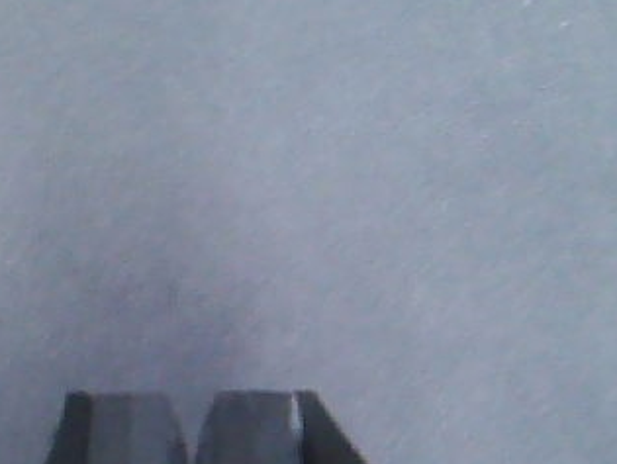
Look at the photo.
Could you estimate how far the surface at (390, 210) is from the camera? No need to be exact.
362 mm
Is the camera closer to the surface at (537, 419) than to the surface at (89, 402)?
no
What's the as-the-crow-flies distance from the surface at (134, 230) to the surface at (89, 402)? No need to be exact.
243 mm
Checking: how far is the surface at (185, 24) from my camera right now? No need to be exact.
385 mm
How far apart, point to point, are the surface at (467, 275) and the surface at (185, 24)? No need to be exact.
147 mm
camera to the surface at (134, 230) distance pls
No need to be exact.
347 mm
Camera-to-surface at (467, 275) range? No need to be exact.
355 mm
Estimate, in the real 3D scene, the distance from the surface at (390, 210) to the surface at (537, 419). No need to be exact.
87 mm
